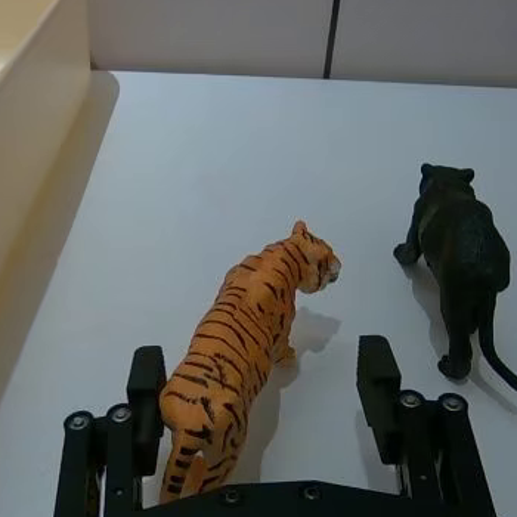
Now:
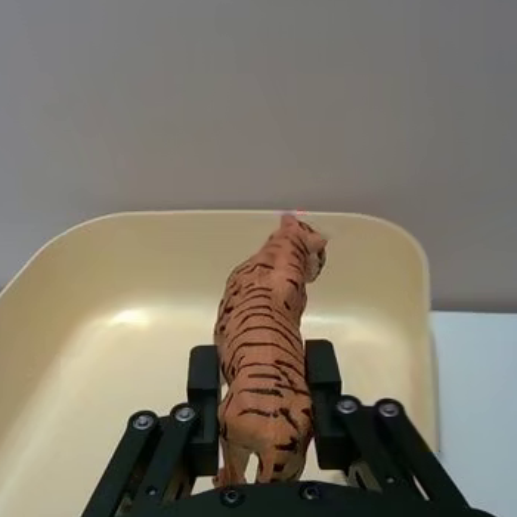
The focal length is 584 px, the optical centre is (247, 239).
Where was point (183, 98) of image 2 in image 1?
out of view
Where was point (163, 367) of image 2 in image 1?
out of view
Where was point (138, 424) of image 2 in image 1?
on the gripper
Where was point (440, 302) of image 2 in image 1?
[139, 62]
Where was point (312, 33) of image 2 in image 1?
out of view
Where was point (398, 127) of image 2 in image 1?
out of view
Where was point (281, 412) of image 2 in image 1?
moved
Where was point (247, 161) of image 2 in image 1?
out of view
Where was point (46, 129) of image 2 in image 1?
out of view
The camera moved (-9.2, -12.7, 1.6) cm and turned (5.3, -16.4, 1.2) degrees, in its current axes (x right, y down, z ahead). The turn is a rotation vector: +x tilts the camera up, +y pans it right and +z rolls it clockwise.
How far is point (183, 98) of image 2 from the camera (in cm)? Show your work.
Same point in image 1: out of view, so can't triangulate
Depth by eye ~ 33.9 cm
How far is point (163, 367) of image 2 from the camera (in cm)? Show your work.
Same point in image 1: out of view, so can't triangulate
Depth by eye ~ 38.9 cm
